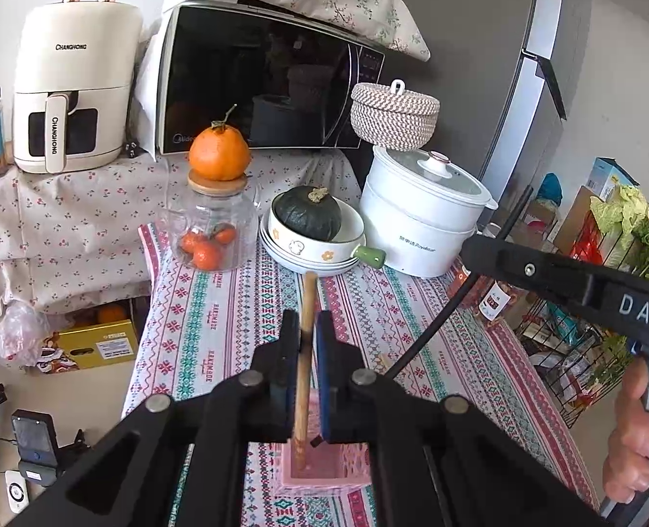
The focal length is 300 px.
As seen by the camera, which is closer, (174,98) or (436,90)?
(174,98)

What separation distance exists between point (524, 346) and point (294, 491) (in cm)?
61.2

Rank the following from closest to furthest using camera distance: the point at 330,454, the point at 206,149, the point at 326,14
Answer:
the point at 330,454 → the point at 206,149 → the point at 326,14

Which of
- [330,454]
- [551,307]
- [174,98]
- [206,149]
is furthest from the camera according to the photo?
[551,307]

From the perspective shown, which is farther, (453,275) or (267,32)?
(453,275)

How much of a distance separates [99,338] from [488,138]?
94.9cm

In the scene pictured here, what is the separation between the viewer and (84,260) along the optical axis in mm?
408

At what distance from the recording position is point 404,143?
48.3cm

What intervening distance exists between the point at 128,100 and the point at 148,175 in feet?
0.503

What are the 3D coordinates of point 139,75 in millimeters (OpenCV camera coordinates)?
(-320, -325, 371)

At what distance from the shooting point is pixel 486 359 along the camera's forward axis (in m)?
0.410

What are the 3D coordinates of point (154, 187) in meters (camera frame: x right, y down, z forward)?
(-0.300, -0.131, 0.457)

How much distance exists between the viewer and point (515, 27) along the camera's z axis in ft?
1.363

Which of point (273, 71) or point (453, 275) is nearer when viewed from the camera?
point (273, 71)

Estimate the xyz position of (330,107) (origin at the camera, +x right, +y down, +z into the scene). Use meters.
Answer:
(0.015, -0.317, 0.551)

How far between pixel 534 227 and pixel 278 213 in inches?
103.73

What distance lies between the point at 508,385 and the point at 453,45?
0.753 meters

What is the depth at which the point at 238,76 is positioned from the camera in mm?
394

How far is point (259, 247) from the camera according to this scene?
0.479 metres

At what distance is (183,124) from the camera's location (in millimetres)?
389

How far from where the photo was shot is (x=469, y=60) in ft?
1.777

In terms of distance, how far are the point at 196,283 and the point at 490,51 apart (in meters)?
0.781

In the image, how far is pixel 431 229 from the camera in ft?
1.474
